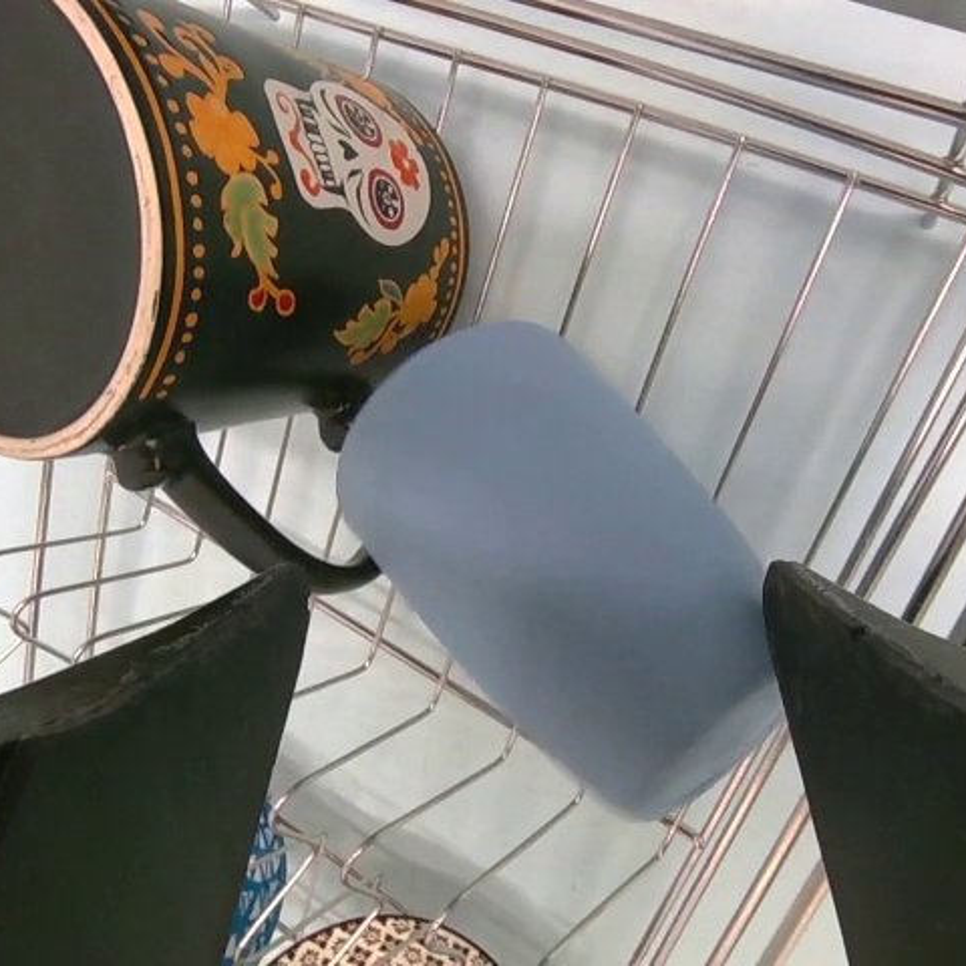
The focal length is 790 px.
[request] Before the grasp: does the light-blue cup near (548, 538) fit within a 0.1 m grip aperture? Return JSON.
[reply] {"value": true}
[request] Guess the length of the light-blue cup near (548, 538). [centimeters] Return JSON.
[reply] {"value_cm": 11.9}
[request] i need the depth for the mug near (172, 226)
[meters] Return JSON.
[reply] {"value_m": 0.145}
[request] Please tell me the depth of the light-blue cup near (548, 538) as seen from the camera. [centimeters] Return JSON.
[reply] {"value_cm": 17.9}
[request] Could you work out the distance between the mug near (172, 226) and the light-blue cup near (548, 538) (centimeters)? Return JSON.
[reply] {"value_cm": 9.8}
